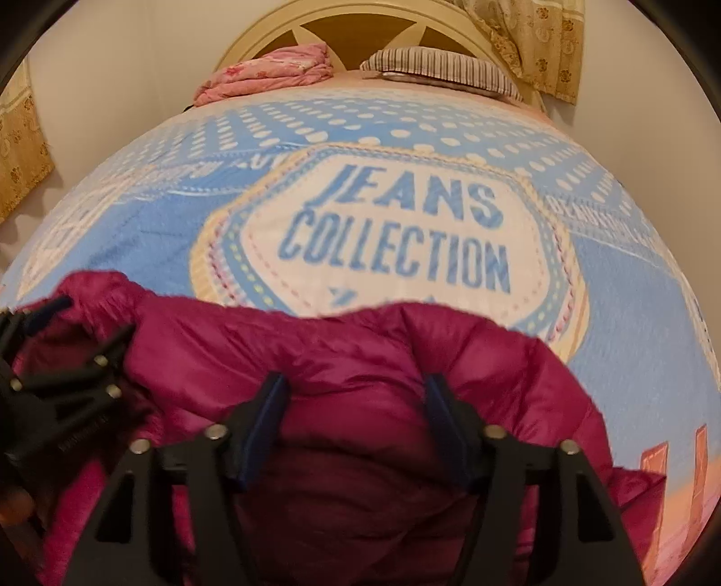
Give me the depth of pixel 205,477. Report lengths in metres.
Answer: 0.052
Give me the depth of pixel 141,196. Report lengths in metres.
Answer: 0.274
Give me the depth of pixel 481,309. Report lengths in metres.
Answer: 0.160
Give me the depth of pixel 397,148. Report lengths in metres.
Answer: 0.307
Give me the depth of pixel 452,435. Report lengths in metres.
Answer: 0.076
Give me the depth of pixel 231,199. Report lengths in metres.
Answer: 0.237
